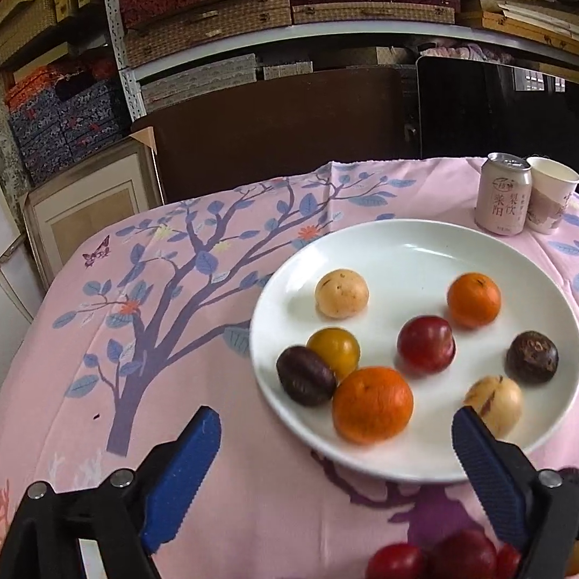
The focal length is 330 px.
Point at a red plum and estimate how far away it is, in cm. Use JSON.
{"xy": [426, 343], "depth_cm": 20.8}
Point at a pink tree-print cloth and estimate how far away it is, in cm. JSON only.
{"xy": [168, 304], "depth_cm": 31.8}
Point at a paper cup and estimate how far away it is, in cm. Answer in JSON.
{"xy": [551, 200], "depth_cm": 31.5}
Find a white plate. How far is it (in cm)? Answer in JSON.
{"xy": [409, 250], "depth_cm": 32.1}
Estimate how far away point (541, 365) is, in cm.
19.9
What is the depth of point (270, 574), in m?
0.151
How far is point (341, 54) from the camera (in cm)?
86.2
